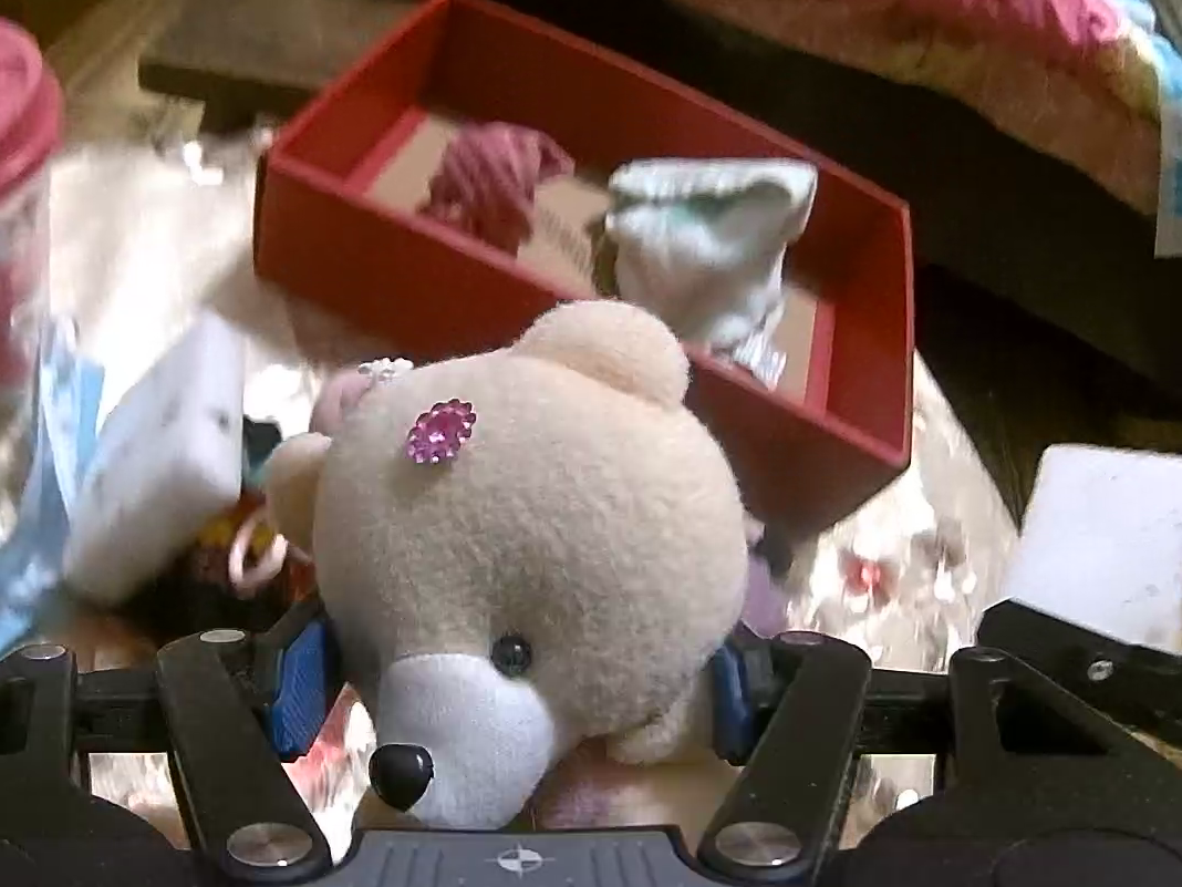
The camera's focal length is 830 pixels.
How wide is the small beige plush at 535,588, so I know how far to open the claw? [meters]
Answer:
0.058 meters.
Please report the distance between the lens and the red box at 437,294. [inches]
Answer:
12.6 inches.
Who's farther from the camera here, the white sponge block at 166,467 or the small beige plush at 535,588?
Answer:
The white sponge block.
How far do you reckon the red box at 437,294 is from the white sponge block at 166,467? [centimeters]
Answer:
14.8 centimeters.
